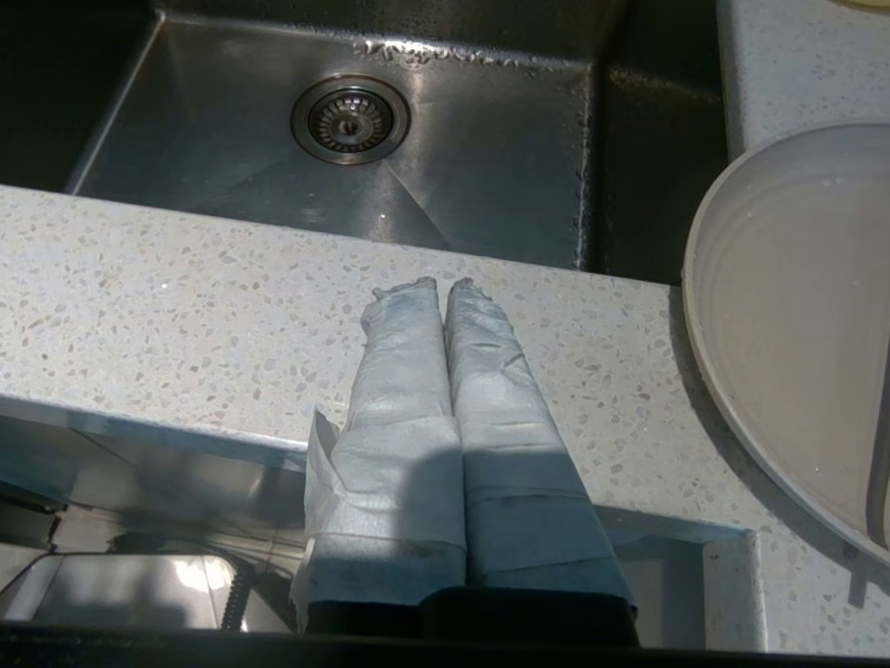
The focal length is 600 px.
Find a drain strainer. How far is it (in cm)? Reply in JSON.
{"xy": [351, 117], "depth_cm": 60.2}
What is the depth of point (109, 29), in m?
0.59
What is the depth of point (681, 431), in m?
0.23
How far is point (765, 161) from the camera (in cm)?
25.5
